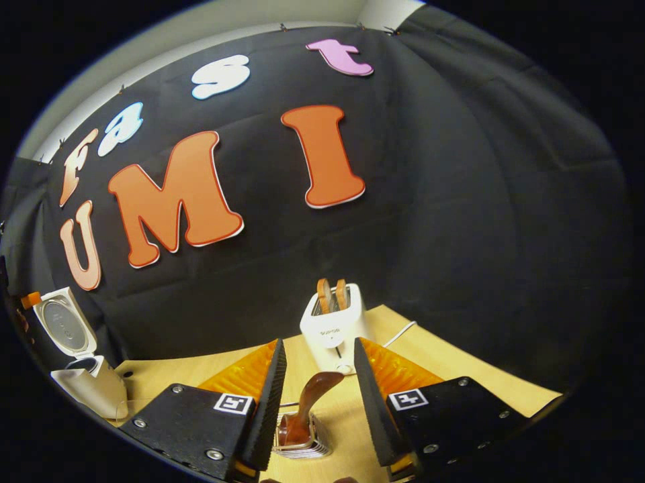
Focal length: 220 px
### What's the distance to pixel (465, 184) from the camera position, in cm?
43.4cm

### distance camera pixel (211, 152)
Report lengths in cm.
37.9cm

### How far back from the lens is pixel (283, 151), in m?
0.414m

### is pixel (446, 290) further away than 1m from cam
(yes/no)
no

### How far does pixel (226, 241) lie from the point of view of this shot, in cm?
41.4cm

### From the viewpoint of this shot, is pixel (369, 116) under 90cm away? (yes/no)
yes

